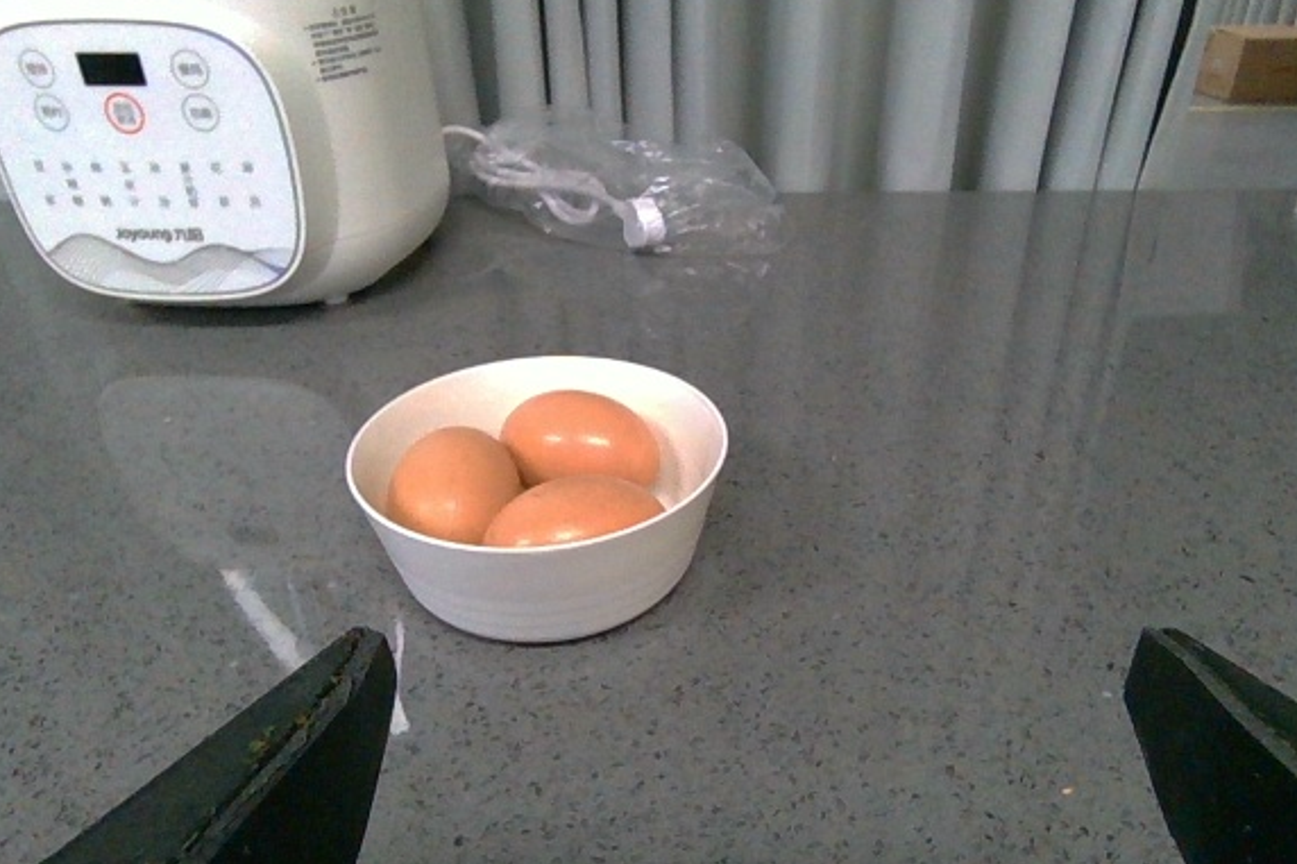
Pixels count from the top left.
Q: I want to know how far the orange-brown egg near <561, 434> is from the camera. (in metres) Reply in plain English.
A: The range from the camera to the orange-brown egg near <561, 434> is 0.302 m.
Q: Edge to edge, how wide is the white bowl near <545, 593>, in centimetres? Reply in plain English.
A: The estimated width of the white bowl near <545, 593> is 10.4 cm.
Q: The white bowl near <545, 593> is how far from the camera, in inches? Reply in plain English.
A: The white bowl near <545, 593> has a depth from the camera of 9.7 in.
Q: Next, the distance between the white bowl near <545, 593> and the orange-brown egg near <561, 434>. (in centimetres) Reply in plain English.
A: Measured in 3D, the distance from the white bowl near <545, 593> to the orange-brown egg near <561, 434> is 7.1 cm.
